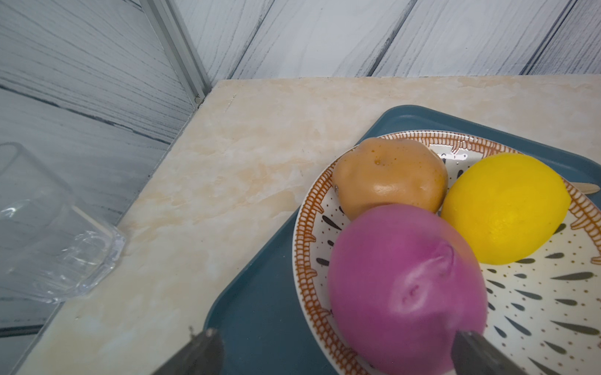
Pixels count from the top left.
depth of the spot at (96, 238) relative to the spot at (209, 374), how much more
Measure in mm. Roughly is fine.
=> 121 millimeters
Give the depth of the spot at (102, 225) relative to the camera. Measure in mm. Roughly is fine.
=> 215 millimeters
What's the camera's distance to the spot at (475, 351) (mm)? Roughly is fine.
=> 72 millimeters
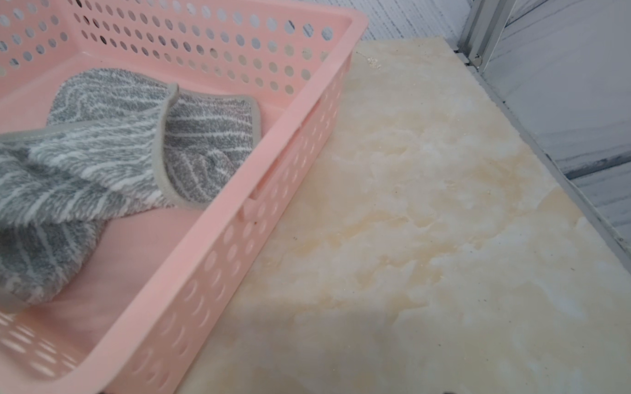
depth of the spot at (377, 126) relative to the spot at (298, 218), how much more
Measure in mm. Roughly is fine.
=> 67 millimeters
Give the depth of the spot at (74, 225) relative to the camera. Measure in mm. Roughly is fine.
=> 173 millimeters
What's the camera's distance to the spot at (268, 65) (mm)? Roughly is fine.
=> 266 millimeters
